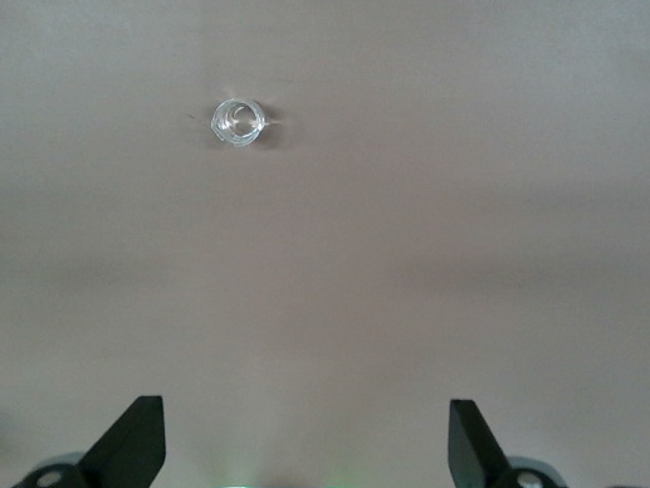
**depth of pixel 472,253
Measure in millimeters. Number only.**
609

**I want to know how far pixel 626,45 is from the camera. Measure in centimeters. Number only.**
52.8

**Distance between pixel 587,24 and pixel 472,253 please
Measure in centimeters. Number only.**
29.1

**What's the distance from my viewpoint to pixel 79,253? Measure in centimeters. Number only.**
61.4

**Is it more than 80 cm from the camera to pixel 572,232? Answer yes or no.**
no

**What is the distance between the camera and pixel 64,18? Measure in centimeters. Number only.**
52.7

